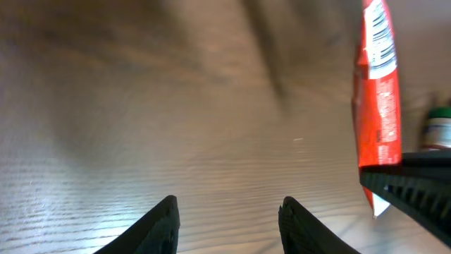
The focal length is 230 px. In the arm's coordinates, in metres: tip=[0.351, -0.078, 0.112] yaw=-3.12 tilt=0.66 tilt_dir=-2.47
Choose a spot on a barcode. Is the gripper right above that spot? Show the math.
Barcode: pixel (381, 52)
Where the gripper would land: (151, 156)
Error right in the picture ≈ 0.091 m
Error up in the picture ≈ 0.074 m
Picture right, in the arm's axes = (cos(yaw), sin(yaw)) = (cos(-3.12), sin(-3.12)) = (-1.000, -0.022)
Picture up, in the arm's axes = (-sin(yaw), cos(yaw)) = (0.022, -1.000)
Move = error right · picture right + error up · picture up = 0.091 · (-1.000, -0.022) + 0.074 · (0.022, -1.000) = (-0.089, -0.076) m
Target = tip + move = (0.351, -0.078) + (-0.089, -0.076) = (0.262, -0.154) m
Distance to move = √((-0.089)² + (-0.076)²) = 0.117 m
Lined up (within 0.02 m)? 0.117 ≥ 0.02, so no
